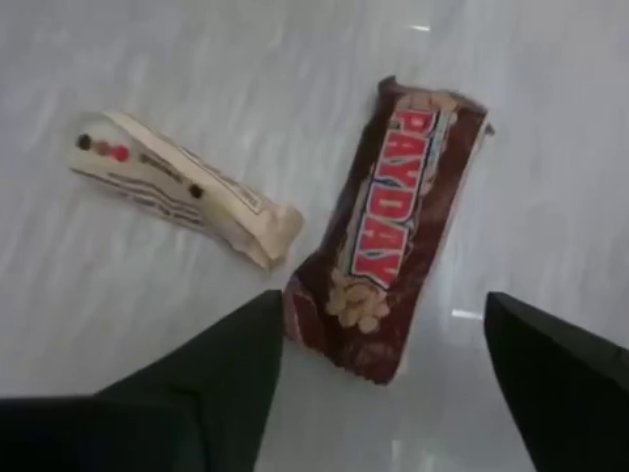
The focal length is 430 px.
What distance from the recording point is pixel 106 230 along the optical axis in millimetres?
144

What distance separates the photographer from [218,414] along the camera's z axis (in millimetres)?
66

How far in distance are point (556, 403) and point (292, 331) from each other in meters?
0.071

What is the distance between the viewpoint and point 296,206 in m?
0.144

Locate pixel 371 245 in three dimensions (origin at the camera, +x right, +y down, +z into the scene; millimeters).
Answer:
(16, 3, 117)

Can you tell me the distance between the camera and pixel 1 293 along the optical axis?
0.140m

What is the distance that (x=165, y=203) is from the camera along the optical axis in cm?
13.7

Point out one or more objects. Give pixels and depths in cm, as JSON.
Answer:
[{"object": "cream twisted candy", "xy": [189, 197], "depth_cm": 12.8}, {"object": "dark brown candy bar", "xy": [387, 281], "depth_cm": 11.5}]

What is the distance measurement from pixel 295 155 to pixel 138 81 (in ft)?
0.205

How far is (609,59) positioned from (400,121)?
98mm

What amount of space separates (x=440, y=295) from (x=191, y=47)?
125 mm

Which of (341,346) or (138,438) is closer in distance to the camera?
(138,438)

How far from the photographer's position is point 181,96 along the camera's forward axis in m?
0.154

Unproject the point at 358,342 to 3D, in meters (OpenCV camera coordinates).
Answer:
(0.012, 0.029, 0.116)

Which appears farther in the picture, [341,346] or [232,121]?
[232,121]

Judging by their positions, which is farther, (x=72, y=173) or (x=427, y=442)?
(x=72, y=173)

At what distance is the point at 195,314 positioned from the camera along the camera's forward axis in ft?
0.449

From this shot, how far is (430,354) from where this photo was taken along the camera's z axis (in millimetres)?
132
